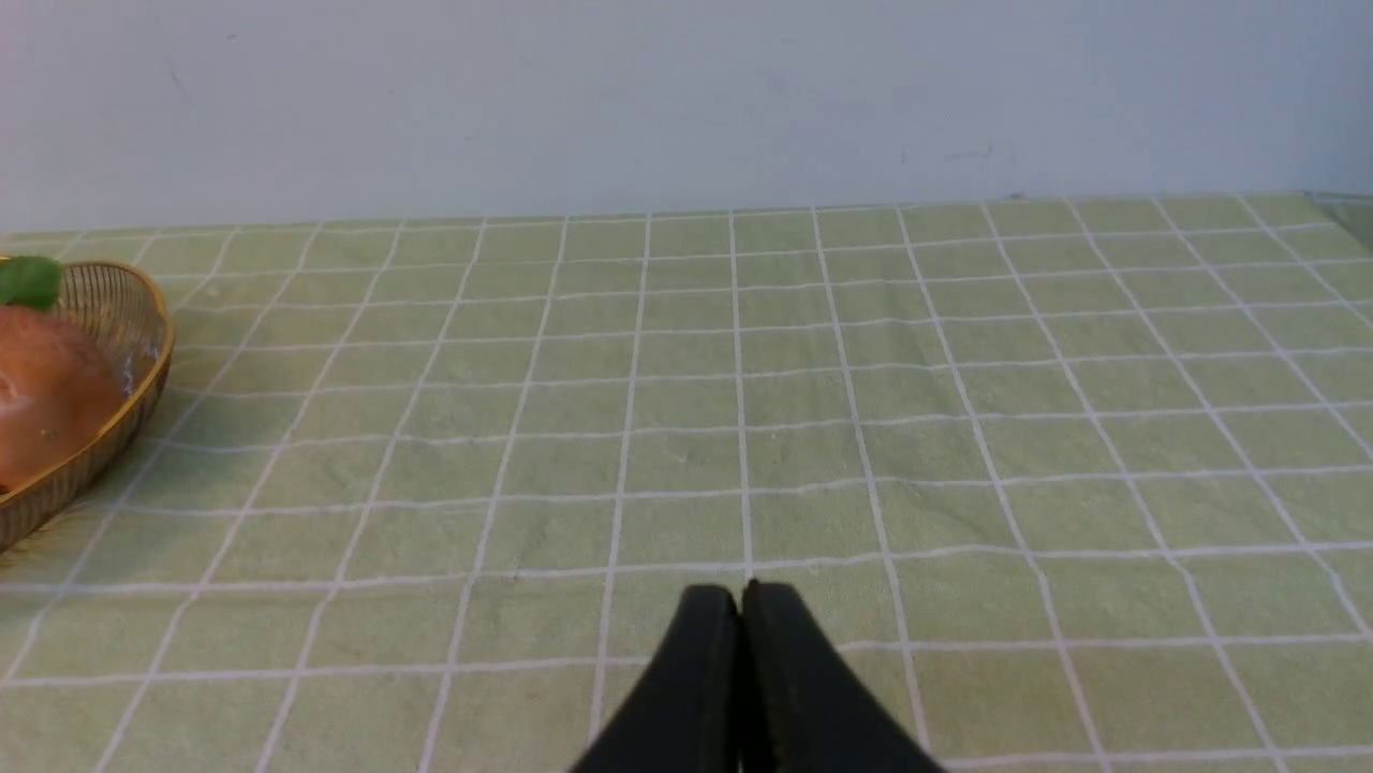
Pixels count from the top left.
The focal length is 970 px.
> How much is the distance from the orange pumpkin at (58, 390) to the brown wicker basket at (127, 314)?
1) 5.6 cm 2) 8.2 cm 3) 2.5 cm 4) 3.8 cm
2
